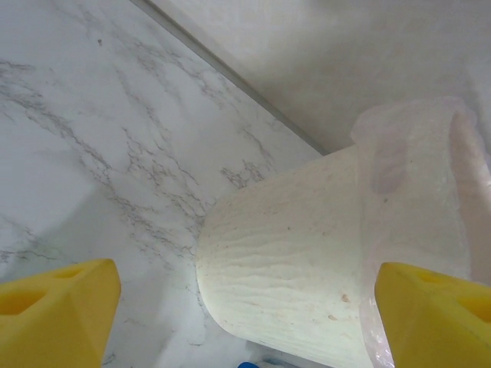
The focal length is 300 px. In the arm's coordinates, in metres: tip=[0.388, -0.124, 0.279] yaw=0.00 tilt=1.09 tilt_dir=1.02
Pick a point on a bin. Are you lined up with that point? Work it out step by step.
Bin: pixel (291, 268)
Going straight down, the gripper lands at: (42, 280)
Offset right in the picture ≈ 0.155 m
Offset up in the picture ≈ 0.014 m
Picture right, in the arm's axes = (cos(yaw), sin(yaw)) = (cos(0.00), sin(0.00)) = (1.000, 0.000)
Picture up, in the arm's axes = (-sin(yaw), cos(yaw)) = (0.000, 1.000)
Move = offset right × picture right + offset up × picture up = 0.155 × (1.000, 0.000) + 0.014 × (0.000, 1.000) = (0.155, 0.014) m
Goal = tip + move = (0.388, -0.124) + (0.155, 0.014) = (0.543, -0.110) m
Distance to move = √(0.155² + 0.014²) = 0.156 m
Lined up (within 0.02 m)? 0.156 ≥ 0.02, so no
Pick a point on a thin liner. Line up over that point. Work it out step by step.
Thin liner: pixel (399, 146)
Going straight down, the gripper lands at: (42, 280)
Offset right in the picture ≈ 0.155 m
Offset up in the picture ≈ 0.099 m
Picture right, in the arm's axes = (cos(yaw), sin(yaw)) = (cos(0.00), sin(0.00)) = (1.000, 0.000)
Picture up, in the arm's axes = (-sin(yaw), cos(yaw)) = (0.000, 1.000)
Move = offset right × picture right + offset up × picture up = 0.155 × (1.000, 0.000) + 0.099 × (0.000, 1.000) = (0.155, 0.099) m
Goal = tip + move = (0.388, -0.124) + (0.155, 0.099) = (0.543, -0.025) m
Distance to move = √(0.155² + 0.099²) = 0.184 m
Lined up before moving (within 0.02 m)? 0.184 ≥ 0.02, so no
